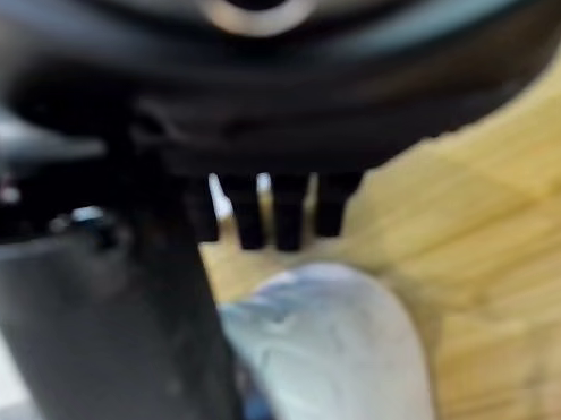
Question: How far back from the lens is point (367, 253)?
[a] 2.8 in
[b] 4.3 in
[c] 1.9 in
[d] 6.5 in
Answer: d

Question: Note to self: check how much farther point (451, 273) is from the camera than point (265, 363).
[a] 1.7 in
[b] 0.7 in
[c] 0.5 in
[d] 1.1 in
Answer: a

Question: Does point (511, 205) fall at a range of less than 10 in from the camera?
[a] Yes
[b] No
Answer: a

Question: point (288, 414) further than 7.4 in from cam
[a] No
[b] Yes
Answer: a

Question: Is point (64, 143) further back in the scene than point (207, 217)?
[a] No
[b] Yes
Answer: a

